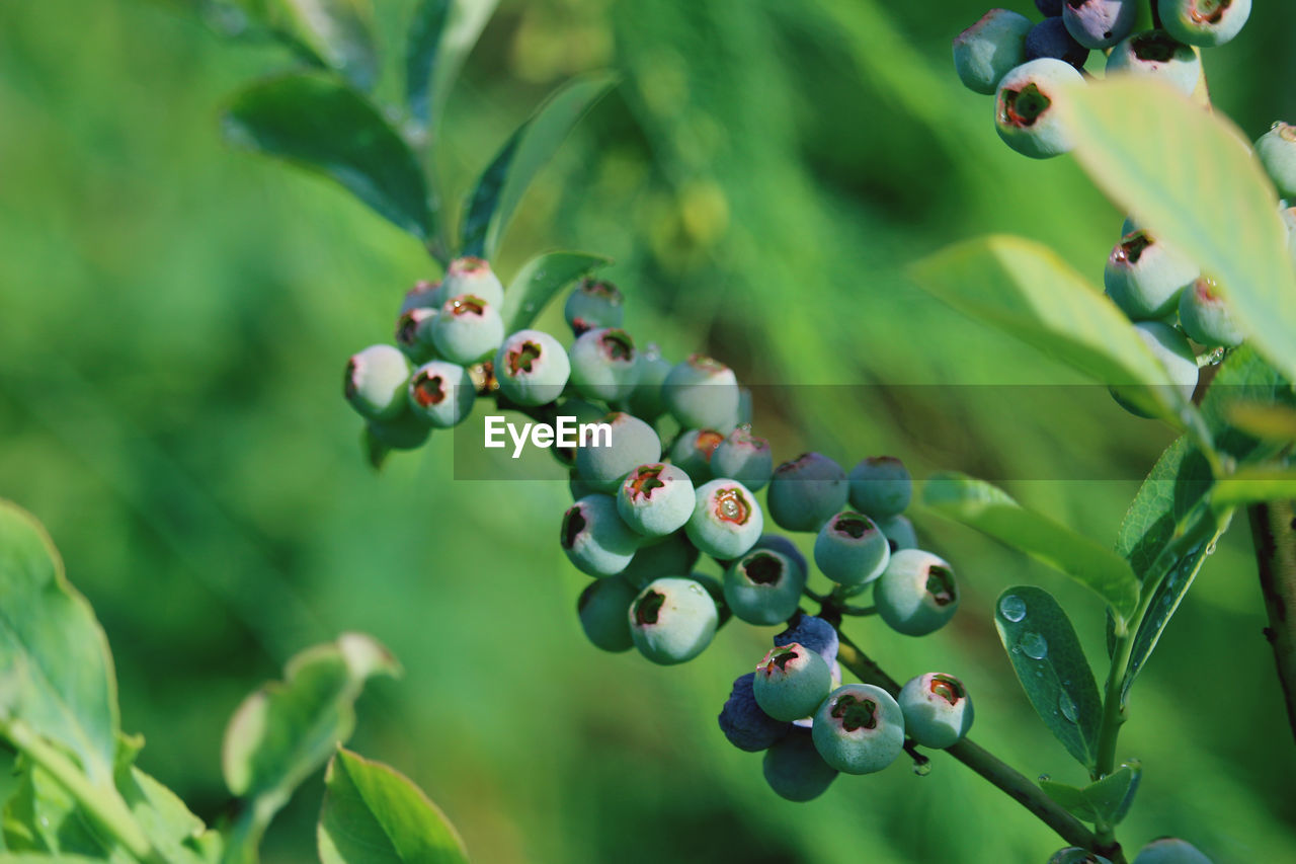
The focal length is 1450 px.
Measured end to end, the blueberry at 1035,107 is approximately 13 mm.
